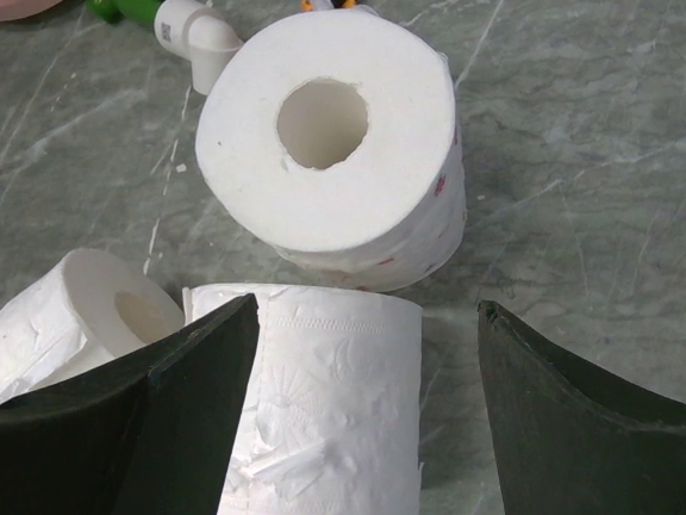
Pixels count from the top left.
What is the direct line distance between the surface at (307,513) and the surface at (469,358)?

Approx. 13.3 cm

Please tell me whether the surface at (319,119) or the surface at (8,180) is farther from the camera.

The surface at (8,180)

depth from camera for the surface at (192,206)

Approx. 35.3 cm

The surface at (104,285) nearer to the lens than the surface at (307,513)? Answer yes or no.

No

